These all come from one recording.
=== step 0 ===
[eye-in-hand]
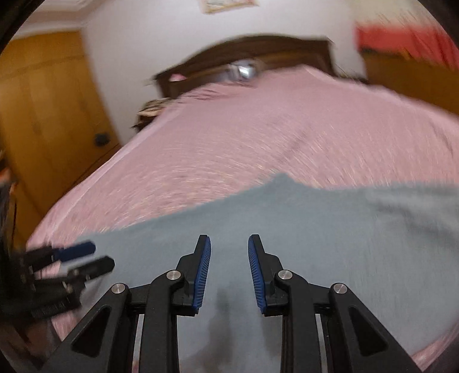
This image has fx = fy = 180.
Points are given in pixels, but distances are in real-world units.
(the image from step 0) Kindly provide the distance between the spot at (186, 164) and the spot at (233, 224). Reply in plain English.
About 24.1 centimetres, straight-line.
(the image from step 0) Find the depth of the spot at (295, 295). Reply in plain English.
Roughly 6.1 centimetres.
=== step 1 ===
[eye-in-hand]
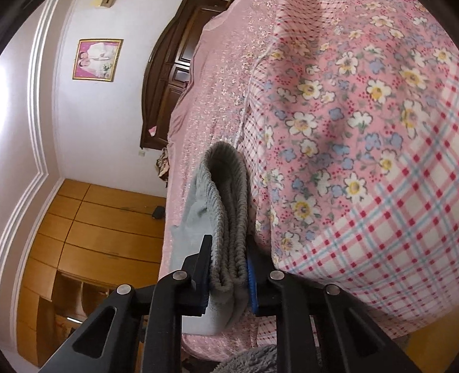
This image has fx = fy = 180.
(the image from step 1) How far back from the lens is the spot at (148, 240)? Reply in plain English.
About 258.7 centimetres from the camera.
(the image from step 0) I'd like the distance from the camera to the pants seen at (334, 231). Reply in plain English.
Close to 16.5 centimetres.
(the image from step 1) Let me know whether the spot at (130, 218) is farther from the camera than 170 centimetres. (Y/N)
Y.
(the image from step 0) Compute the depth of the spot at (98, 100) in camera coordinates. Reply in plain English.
Approximately 213.2 centimetres.
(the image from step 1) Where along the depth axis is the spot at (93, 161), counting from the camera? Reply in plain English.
254.2 centimetres from the camera.
